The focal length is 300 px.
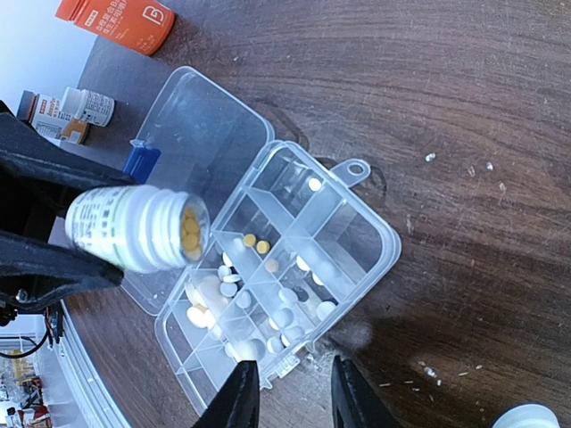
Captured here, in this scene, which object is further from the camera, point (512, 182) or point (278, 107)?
point (278, 107)

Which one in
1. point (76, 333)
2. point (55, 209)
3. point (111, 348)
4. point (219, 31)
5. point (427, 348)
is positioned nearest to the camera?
point (427, 348)

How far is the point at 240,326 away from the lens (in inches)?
4.84

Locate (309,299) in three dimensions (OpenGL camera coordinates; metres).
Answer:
(0.007, -0.034, -0.115)

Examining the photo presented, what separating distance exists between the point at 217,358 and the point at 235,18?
0.674 feet

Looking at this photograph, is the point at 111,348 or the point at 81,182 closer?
the point at 81,182

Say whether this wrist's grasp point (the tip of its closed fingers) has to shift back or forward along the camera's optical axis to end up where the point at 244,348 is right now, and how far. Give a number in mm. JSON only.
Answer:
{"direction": "forward", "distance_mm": 26}

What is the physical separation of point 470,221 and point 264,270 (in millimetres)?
76

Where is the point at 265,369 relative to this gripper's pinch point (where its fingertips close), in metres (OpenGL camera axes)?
(-0.012, -0.010, -0.020)

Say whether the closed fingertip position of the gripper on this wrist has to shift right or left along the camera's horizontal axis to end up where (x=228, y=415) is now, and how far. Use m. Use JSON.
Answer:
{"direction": "left", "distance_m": 0.016}

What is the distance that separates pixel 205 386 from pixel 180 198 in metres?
0.107

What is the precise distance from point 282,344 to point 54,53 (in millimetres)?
705

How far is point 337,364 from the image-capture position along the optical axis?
86 mm

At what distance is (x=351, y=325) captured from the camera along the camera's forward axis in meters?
0.107

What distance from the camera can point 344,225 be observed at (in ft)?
0.367

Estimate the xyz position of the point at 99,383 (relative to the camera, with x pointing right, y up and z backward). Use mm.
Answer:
(-209, -189, -249)

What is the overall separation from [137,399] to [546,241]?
0.283m

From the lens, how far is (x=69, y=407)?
344 millimetres

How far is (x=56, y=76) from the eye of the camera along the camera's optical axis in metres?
0.461

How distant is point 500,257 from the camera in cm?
8.0

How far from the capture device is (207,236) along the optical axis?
10.0cm

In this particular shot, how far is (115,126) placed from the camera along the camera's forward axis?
27.3 centimetres

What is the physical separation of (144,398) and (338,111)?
0.242m

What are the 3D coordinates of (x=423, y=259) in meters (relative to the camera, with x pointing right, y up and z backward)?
(0.045, -0.016, -0.095)

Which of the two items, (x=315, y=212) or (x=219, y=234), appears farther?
(x=219, y=234)

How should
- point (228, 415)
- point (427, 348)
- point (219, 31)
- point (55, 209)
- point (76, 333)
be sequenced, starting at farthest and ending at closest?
point (76, 333) → point (219, 31) → point (55, 209) → point (427, 348) → point (228, 415)

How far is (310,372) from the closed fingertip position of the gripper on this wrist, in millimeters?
26
